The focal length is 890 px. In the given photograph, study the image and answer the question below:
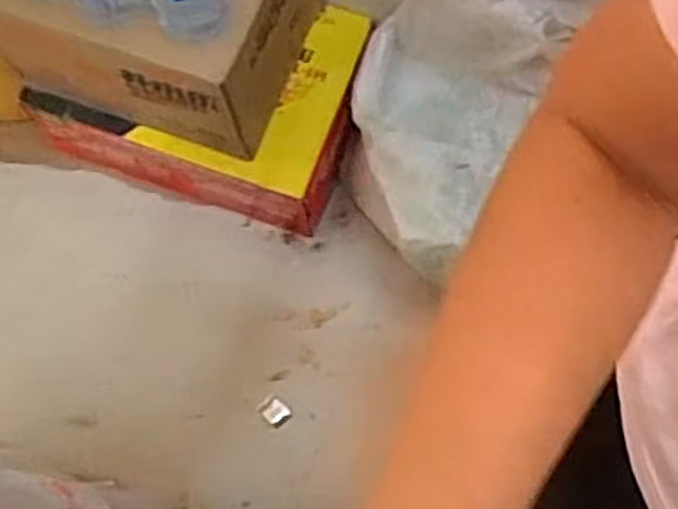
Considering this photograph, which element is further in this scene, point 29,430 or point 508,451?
point 29,430

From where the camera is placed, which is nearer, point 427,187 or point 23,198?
point 427,187

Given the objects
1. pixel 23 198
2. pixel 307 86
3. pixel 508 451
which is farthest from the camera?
pixel 23 198

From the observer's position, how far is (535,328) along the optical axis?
0.982ft

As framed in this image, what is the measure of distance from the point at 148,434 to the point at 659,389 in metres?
1.059

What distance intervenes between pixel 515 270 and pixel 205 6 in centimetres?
80.4

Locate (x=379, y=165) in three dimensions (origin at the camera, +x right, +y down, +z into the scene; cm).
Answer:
(5.3, -11.5, 114.1)

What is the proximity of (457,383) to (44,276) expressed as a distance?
1261 mm

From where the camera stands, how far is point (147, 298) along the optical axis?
1422 millimetres

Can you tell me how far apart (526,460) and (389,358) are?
1.111 metres

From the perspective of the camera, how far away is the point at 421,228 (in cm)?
112.5

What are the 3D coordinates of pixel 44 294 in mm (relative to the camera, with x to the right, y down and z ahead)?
(-468, 62, 1448)

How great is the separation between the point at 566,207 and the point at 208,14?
797 mm

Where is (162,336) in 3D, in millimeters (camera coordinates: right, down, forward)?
(-273, 126, 1406)

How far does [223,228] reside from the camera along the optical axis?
1451 millimetres

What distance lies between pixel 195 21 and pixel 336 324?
1.860 ft

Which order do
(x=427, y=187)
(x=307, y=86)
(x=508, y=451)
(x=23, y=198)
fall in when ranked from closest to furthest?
(x=508, y=451) < (x=427, y=187) < (x=307, y=86) < (x=23, y=198)

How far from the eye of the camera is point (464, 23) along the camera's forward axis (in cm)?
108.7

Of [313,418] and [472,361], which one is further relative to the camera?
[313,418]

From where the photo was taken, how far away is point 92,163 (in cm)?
144.7

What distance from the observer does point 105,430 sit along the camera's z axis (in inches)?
53.52

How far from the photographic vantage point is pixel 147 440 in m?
1.358

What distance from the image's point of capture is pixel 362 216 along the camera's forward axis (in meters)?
1.417
